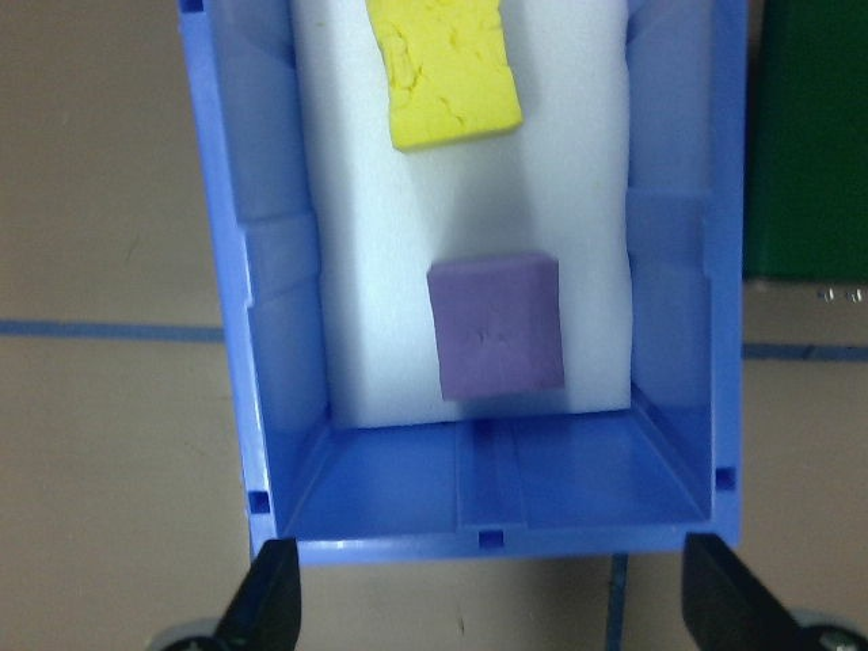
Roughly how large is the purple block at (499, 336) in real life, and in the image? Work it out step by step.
Real span ≈ 6.7 cm
Endpoints: (490, 255), (506, 395)
Apparent span = √((506 - 490)² + (395 - 255)²) = 141 px
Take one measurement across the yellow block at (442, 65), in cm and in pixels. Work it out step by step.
Real span ≈ 5.3 cm
Endpoints: (386, 76), (506, 53)
Apparent span = √((506 - 386)² + (76 - 53)²) = 122 px
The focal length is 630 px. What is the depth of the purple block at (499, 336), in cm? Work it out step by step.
Distance from the camera = focal length · real span / apparent span = 630 · 6.7 / 141 = 29.9 cm
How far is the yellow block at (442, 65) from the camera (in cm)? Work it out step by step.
Distance from the camera = focal length · real span / apparent span = 630 · 5.3 / 122 = 27.4 cm
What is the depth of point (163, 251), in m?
0.39
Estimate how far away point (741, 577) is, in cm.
12.1
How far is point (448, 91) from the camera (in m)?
0.28
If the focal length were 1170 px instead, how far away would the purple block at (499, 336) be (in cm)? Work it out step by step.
Distance from the camera = focal length · real span / apparent span = 1170 · 6.7 / 141 = 55.6 cm
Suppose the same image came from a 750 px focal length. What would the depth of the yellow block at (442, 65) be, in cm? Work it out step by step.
Distance from the camera = focal length · real span / apparent span = 750 · 5.3 / 122 = 32.6 cm
